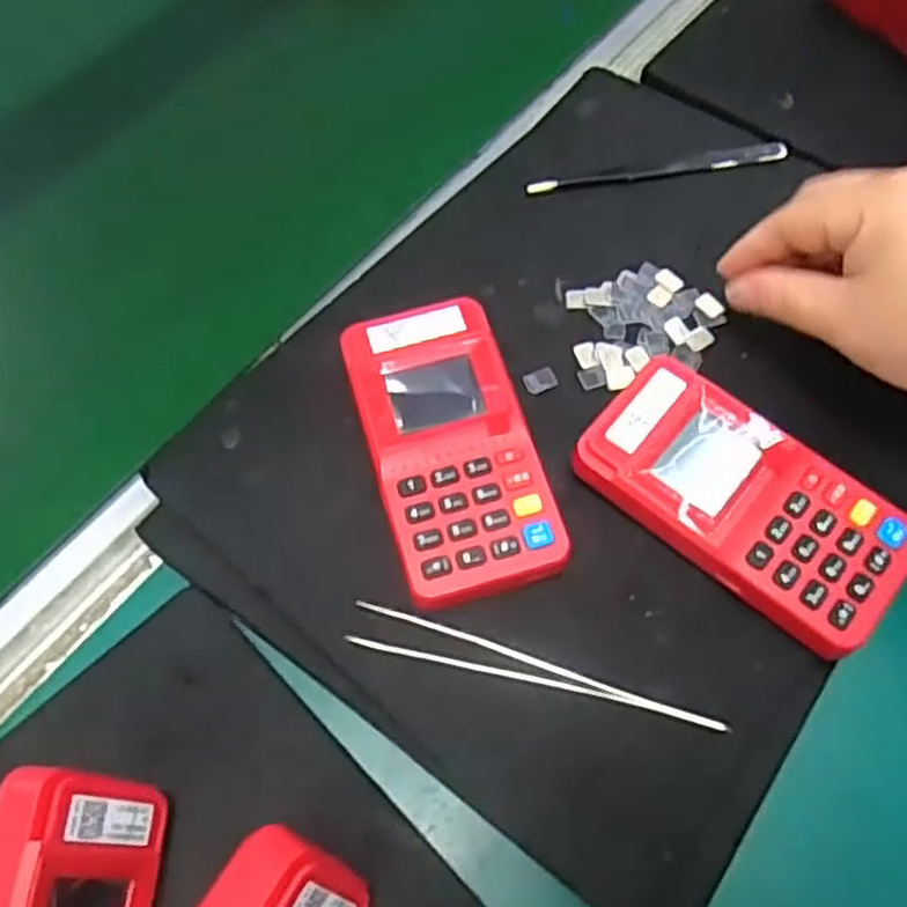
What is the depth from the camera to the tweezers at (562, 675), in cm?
30.2
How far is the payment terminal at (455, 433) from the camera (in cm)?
33.2
